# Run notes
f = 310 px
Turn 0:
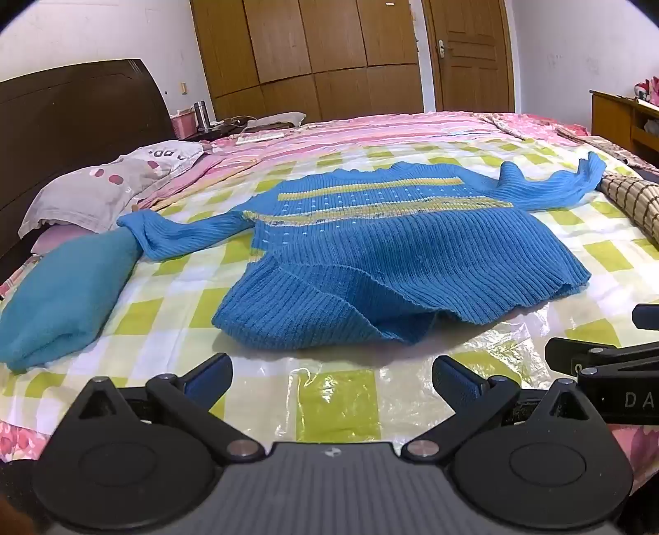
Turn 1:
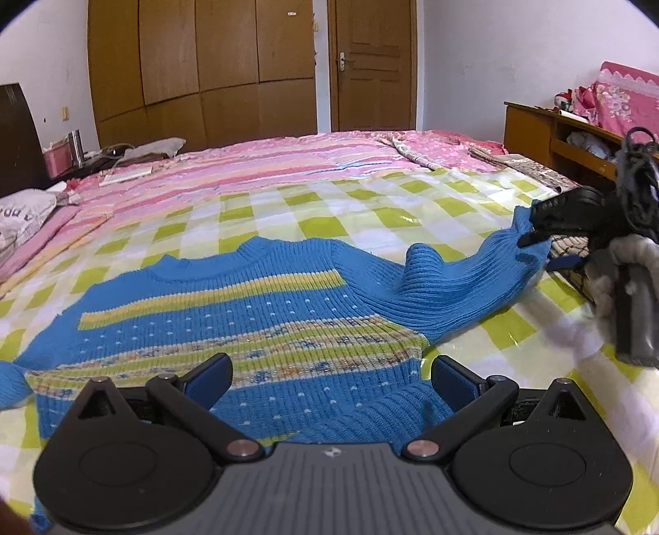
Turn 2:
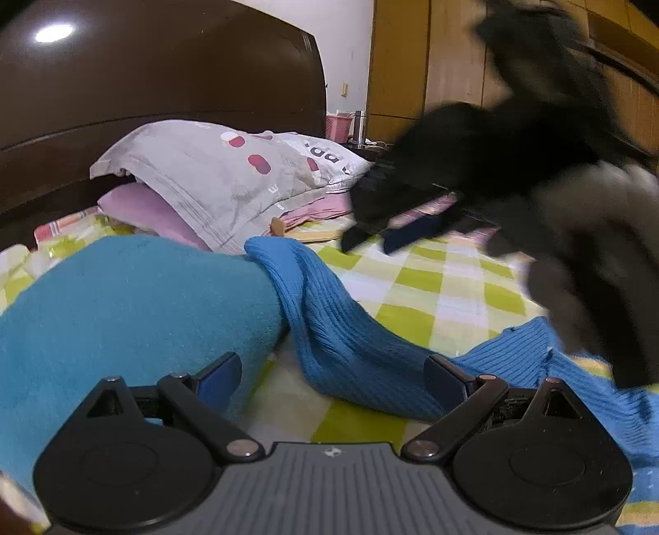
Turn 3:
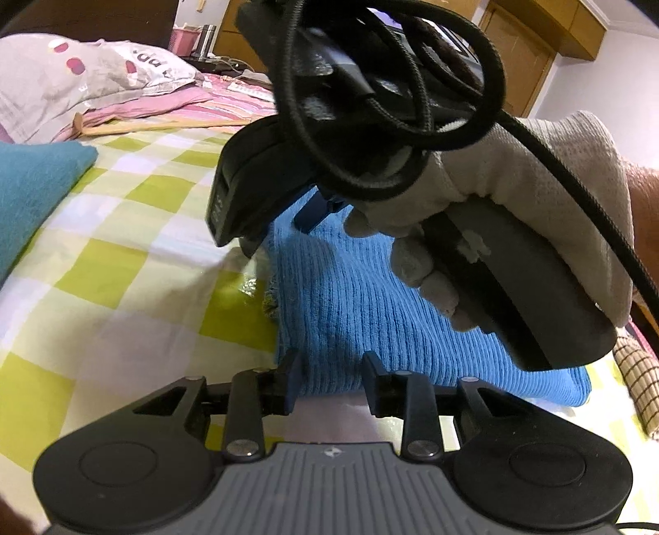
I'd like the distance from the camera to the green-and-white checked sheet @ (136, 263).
18.0 centimetres

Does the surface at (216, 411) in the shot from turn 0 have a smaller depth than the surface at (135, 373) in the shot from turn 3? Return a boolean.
false

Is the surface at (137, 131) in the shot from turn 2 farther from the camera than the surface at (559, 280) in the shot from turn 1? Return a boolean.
true

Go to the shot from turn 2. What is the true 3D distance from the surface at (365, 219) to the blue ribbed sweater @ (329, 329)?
10.6 centimetres

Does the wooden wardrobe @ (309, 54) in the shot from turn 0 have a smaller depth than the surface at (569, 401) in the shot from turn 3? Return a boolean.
false

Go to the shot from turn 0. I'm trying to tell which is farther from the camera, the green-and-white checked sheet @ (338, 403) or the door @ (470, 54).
the door

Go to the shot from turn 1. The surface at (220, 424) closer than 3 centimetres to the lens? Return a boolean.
false

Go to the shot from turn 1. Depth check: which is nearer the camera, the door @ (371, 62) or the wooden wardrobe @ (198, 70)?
the wooden wardrobe

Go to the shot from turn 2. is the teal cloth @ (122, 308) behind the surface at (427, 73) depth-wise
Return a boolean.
false

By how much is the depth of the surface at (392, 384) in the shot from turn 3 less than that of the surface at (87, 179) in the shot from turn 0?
39.7 centimetres

